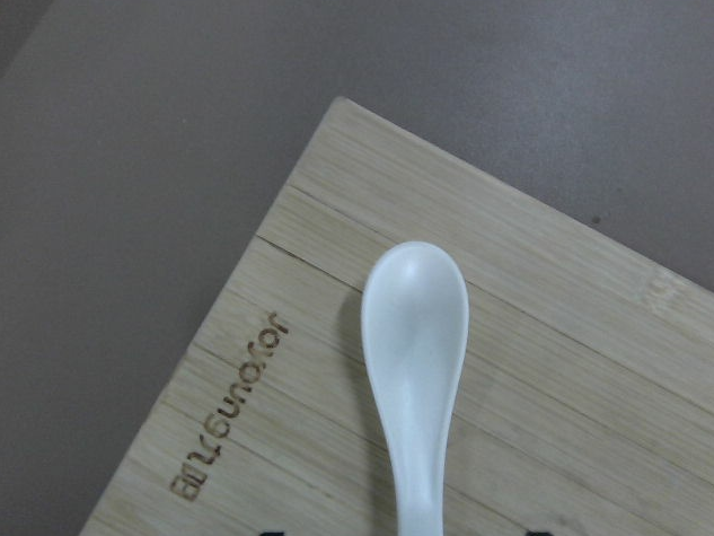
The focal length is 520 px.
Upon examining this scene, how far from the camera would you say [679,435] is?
0.189m

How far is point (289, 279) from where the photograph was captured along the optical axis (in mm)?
192

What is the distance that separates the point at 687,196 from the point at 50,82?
264 millimetres

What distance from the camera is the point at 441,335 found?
0.584 ft

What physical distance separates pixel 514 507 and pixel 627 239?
0.114 meters

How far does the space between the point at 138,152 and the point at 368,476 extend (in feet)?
0.501

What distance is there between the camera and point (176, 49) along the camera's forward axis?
215mm

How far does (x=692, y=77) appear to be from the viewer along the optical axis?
22.1 centimetres

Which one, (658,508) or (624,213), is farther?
(624,213)

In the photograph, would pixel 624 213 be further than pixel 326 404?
Yes

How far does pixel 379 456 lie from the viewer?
0.608ft

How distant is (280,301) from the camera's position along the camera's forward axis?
0.191 metres

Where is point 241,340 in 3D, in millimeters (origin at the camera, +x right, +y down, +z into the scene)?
(-42, 26, 189)

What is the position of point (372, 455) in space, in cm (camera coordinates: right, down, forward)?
(0.6, 6.6, 18.5)

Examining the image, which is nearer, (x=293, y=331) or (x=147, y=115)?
(x=293, y=331)

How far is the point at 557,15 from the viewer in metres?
0.224

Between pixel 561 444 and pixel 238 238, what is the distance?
14.3 cm

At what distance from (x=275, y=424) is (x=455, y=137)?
13.3 centimetres

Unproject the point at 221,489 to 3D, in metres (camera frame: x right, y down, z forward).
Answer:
(-0.047, 0.077, 0.183)

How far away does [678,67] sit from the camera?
22.2 centimetres

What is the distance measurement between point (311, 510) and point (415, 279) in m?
0.089
